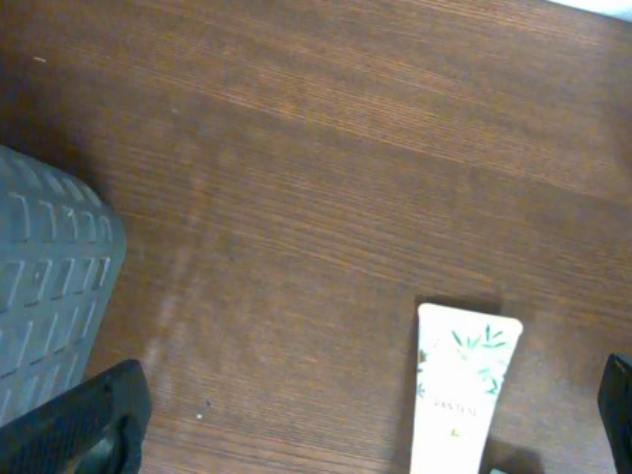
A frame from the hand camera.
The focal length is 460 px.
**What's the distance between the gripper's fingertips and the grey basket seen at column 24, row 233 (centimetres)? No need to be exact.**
21 cm

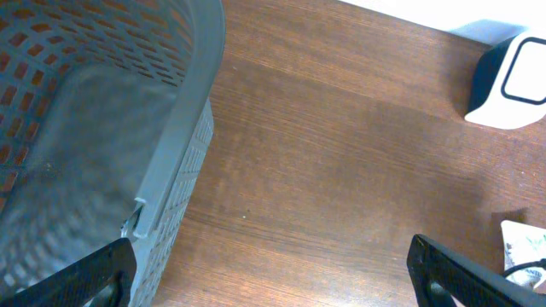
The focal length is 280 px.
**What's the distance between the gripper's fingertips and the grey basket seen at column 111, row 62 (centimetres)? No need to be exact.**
43 cm

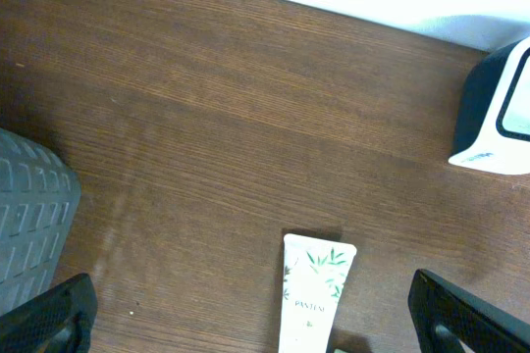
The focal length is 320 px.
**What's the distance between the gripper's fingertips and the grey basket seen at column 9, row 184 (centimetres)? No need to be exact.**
21 cm

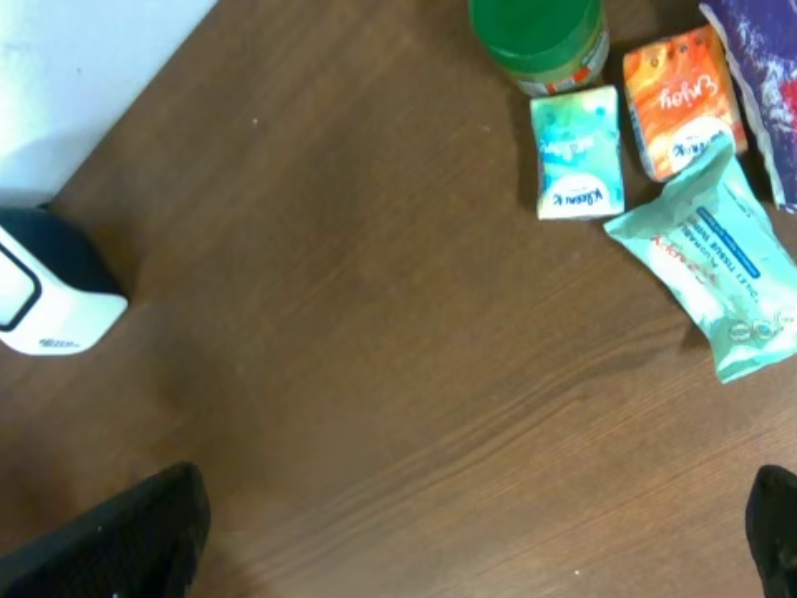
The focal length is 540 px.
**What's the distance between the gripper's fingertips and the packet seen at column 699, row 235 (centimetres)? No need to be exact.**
25 cm

